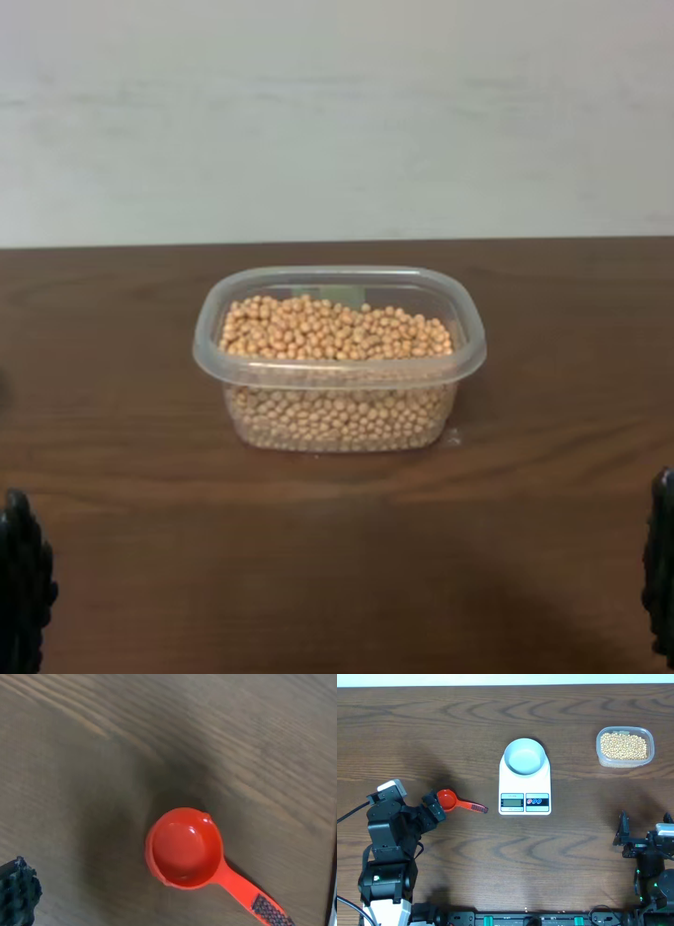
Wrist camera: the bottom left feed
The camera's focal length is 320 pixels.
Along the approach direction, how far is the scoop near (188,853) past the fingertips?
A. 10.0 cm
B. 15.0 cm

B. 15.0 cm

